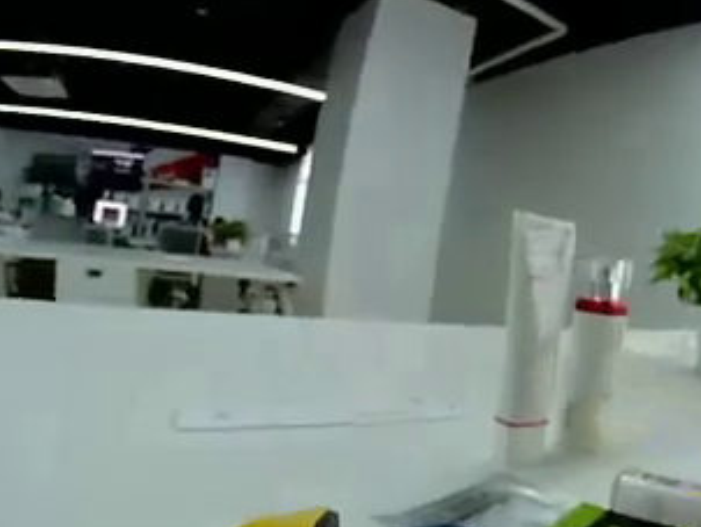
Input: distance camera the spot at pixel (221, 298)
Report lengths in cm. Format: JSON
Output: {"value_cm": 367.9}
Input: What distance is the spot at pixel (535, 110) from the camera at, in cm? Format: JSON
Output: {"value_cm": 304.6}
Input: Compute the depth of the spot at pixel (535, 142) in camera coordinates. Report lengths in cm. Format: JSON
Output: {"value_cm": 301.4}
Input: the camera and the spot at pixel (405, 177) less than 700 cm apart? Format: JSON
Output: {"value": true}
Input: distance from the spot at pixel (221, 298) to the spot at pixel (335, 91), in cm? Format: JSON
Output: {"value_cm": 170.0}
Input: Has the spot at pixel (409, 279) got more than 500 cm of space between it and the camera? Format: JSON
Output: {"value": false}
